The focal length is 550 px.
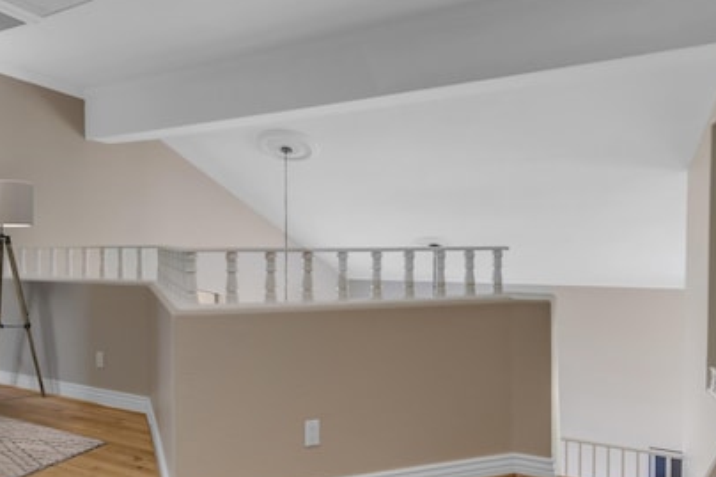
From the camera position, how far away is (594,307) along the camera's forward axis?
6524 millimetres

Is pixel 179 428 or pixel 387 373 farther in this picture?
pixel 387 373

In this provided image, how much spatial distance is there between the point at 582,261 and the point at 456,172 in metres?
1.92

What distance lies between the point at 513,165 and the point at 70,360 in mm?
3757

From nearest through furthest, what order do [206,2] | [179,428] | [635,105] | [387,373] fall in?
[179,428], [387,373], [206,2], [635,105]

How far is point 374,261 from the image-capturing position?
2.68 metres

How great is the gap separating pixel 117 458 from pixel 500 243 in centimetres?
435

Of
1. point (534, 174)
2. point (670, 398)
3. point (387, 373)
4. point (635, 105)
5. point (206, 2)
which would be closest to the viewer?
point (387, 373)

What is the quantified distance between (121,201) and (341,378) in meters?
3.35

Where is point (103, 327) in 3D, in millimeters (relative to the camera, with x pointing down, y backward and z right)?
(623, -3663, -1786)

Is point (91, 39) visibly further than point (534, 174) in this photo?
No

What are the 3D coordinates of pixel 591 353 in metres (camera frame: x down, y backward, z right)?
(1.29, -6.57, 2.55)

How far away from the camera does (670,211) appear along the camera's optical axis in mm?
5022

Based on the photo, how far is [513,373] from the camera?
9.39ft

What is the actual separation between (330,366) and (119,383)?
6.36ft

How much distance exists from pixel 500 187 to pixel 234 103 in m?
2.43

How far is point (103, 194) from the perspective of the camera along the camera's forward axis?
15.5 feet

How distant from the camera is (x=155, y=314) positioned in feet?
10.6

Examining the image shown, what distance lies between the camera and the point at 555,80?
333 centimetres

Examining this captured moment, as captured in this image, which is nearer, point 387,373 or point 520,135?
point 387,373

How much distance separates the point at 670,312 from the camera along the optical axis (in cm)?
623

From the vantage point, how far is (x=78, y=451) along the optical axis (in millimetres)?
2764

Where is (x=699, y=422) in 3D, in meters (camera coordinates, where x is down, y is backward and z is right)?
(1.38, -4.48, 2.50)
